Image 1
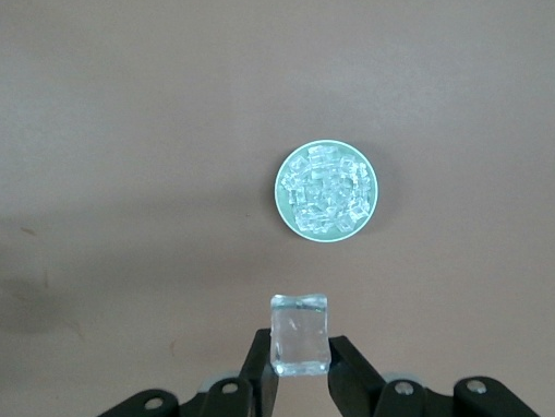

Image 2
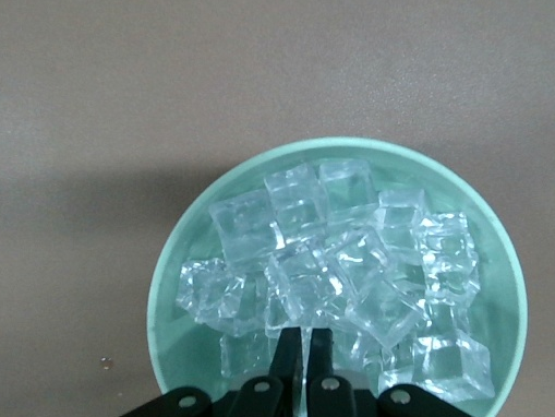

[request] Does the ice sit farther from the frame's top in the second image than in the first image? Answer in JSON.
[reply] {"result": "no"}
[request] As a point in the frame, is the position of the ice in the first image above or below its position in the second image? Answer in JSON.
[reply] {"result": "below"}
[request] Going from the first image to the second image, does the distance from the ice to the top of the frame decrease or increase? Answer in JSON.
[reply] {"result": "decrease"}
